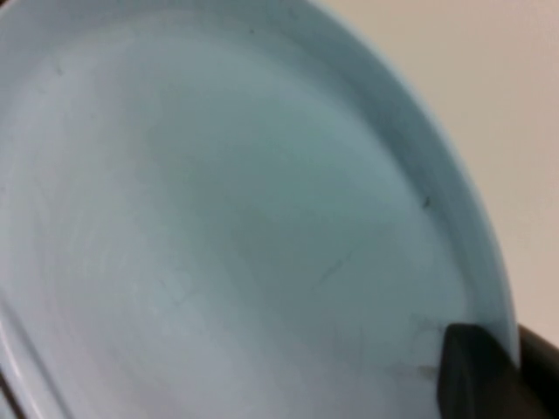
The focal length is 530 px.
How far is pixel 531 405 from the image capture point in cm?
8.3

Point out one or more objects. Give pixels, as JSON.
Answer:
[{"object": "plate", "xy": [244, 226]}]

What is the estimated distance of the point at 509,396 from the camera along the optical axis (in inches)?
3.36

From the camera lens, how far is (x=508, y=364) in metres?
0.095

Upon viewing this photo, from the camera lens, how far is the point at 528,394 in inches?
3.40

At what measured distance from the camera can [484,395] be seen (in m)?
0.086

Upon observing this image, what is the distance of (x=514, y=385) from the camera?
88 mm

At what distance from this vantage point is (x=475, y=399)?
0.282ft

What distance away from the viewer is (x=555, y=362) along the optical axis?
96 mm

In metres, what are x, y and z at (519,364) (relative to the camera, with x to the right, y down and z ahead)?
(0.046, 0.027, 0.101)
